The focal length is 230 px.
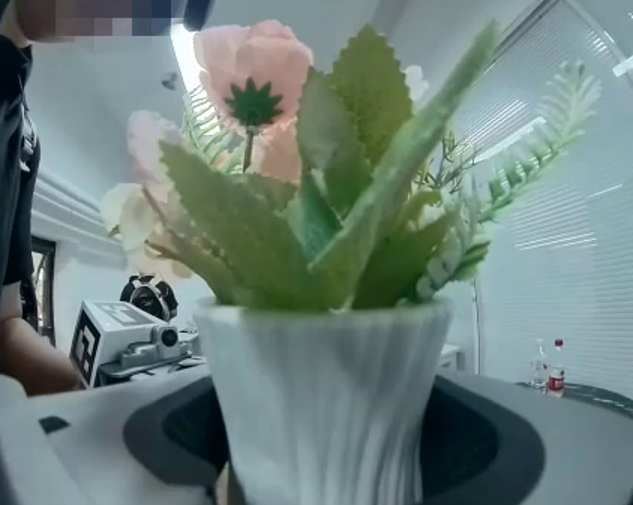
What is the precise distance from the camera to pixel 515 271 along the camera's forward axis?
975 mm

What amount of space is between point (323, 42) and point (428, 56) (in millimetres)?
881

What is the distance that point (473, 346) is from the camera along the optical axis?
121.6 centimetres

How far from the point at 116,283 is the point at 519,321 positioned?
398.5cm

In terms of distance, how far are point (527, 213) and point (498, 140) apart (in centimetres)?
46.2

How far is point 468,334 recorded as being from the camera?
49.59 inches

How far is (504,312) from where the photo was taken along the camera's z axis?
3.373ft

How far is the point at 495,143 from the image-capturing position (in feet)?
3.360

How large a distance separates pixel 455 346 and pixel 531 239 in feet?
2.890

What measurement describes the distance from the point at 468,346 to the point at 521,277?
1.920ft

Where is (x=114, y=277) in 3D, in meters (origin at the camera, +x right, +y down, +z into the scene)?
(-2.647, 0.332, 2.408)

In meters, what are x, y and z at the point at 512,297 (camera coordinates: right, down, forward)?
(1.065, 0.246, 0.988)

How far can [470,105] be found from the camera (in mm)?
1152

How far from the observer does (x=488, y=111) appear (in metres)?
1.030

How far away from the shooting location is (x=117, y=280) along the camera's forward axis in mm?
2424

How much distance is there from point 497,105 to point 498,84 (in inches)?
5.20

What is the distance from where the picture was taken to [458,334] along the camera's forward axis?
1.351m

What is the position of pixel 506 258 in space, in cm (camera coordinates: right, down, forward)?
(104.8, 3.3, 103.0)
